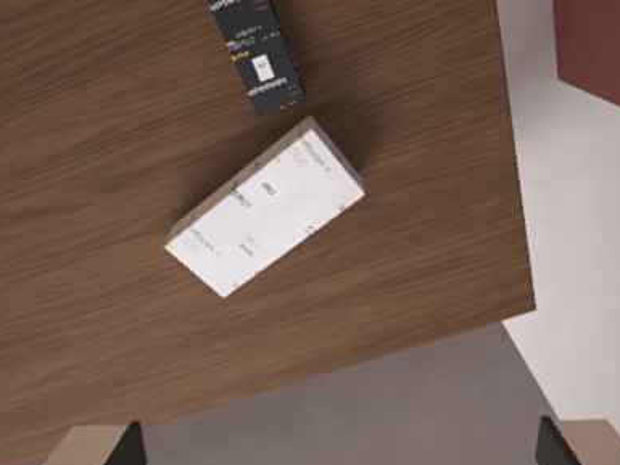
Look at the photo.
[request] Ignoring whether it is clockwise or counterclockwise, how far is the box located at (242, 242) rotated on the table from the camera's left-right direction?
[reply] 39°
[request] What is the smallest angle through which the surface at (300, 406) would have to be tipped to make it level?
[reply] 90°
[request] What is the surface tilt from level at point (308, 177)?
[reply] 0°
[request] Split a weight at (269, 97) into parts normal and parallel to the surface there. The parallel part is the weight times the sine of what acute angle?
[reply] 0°
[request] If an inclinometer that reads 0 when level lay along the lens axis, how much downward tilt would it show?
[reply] 62°
